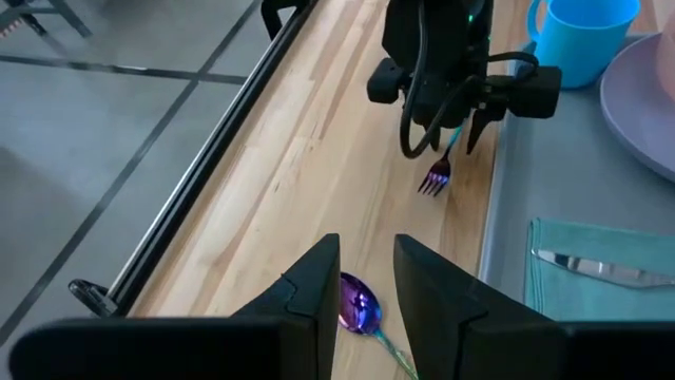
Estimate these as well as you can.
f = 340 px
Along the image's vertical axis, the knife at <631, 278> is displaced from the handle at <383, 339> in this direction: up.
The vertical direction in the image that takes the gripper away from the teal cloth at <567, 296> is up.
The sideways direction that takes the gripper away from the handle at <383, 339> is left.
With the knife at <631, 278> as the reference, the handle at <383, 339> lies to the left in the picture.
